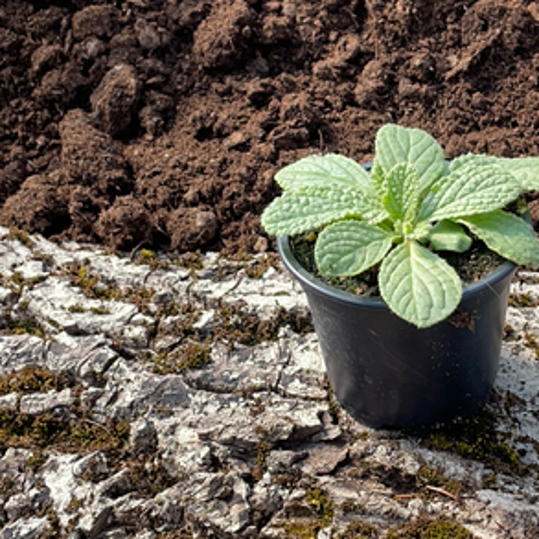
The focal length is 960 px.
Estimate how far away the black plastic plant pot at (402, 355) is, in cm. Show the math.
Opposite edges: (286, 268), (514, 268)
True size ≈ 9.2 cm
Apparent size = 514 − 286 = 228 px
Depth = focal length × true size ÷ apparent size = 960 × 9.2 ÷ 228 = 38.7 cm
